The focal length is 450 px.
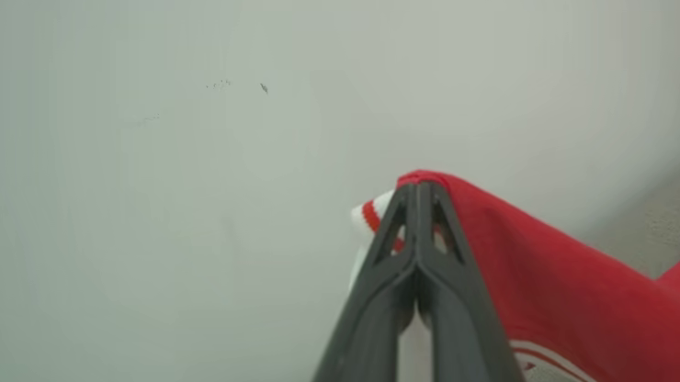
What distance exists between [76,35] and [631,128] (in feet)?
2.198

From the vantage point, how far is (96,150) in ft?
1.377

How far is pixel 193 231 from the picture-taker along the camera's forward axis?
0.458 meters

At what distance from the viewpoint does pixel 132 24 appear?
1.326 feet

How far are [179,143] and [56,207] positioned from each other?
4.53 inches

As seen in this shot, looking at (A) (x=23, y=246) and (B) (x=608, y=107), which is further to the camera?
(B) (x=608, y=107)

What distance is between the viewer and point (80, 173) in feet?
1.377

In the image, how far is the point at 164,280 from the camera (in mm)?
460

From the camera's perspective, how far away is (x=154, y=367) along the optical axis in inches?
18.69

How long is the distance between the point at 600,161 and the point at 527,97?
164 millimetres

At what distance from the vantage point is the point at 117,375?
46.5 centimetres

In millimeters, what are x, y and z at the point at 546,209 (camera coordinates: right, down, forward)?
(283, 26, 577)

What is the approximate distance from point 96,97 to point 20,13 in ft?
0.267

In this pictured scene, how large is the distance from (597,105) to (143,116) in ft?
1.799

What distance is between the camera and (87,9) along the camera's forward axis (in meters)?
0.392

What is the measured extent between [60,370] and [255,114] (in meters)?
0.303

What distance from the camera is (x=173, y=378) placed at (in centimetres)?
48.2

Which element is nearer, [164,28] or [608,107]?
[164,28]

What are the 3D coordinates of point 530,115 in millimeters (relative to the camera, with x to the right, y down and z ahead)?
(243, -98, 539)

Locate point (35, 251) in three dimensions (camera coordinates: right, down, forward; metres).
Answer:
(-0.264, 0.052, 0.422)
